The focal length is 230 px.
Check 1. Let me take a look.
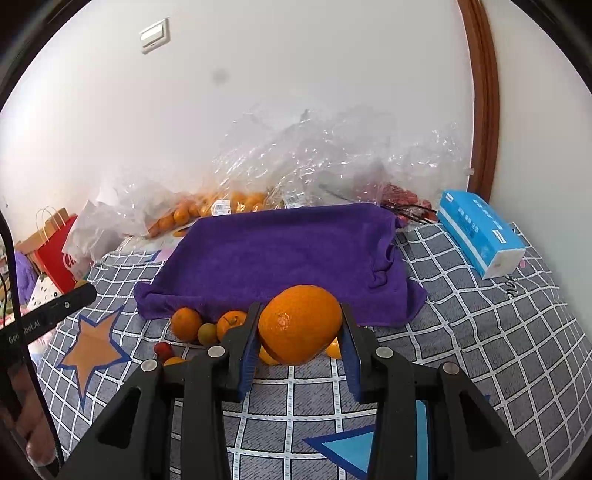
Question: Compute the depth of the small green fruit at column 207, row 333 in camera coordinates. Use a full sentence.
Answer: The small green fruit at column 207, row 333 is at a depth of 22.3 centimetres.

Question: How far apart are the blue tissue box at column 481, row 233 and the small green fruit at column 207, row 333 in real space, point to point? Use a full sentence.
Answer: The 3D distance between the blue tissue box at column 481, row 233 and the small green fruit at column 207, row 333 comes to 36.4 centimetres.

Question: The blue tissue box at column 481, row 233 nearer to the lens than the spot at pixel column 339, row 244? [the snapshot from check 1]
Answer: yes

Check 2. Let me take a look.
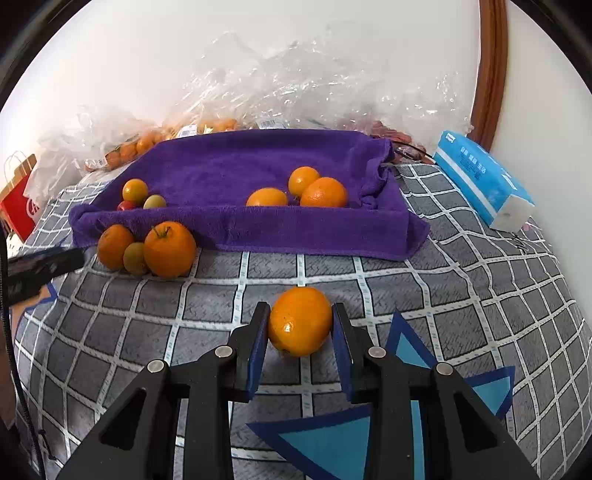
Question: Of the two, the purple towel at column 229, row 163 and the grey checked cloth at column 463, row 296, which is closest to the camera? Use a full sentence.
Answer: When the purple towel at column 229, row 163 and the grey checked cloth at column 463, row 296 are compared by distance to the camera, the closer is the grey checked cloth.

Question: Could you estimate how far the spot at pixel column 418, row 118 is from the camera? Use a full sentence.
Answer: Seen from the camera, the spot at pixel column 418, row 118 lies at a depth of 32.7 centimetres.

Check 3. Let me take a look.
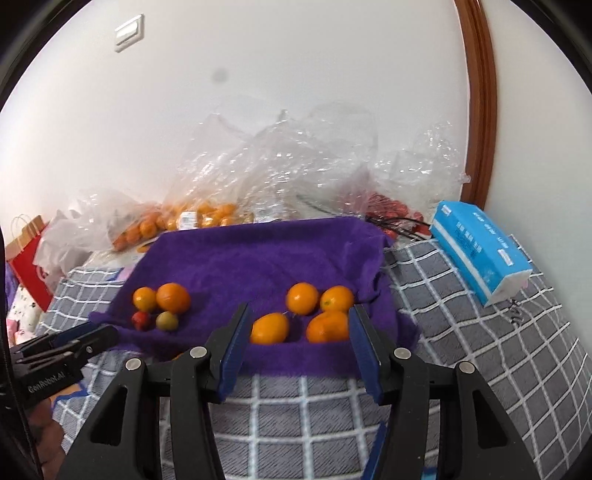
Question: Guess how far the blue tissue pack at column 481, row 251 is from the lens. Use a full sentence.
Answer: Judging by eye, the blue tissue pack at column 481, row 251 is 20.6 centimetres from the camera.

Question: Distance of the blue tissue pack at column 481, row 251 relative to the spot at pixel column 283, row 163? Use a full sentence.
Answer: Going straight from the spot at pixel column 283, row 163 to the blue tissue pack at column 481, row 251 covers 29.9 centimetres.

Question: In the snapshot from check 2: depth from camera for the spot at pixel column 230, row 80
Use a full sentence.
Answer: The spot at pixel column 230, row 80 lies at roughly 31.3 centimetres from the camera.

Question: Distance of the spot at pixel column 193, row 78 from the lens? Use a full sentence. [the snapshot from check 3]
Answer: Looking through the camera, the spot at pixel column 193, row 78 is about 32.2 centimetres away.

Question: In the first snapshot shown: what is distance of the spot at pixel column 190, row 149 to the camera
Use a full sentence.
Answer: The spot at pixel column 190, row 149 sits 47.5 centimetres from the camera.

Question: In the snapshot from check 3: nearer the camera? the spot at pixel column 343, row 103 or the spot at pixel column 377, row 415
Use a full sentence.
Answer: Looking at the spot at pixel column 343, row 103 and the spot at pixel column 377, row 415, what sits nearer the lens is the spot at pixel column 377, row 415.

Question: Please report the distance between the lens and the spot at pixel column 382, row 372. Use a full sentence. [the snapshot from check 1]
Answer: The estimated depth of the spot at pixel column 382, row 372 from the camera is 6.8 centimetres.

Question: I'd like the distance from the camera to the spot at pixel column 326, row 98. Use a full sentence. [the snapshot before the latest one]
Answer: The z-distance from the camera to the spot at pixel column 326, row 98 is 27.8 centimetres.

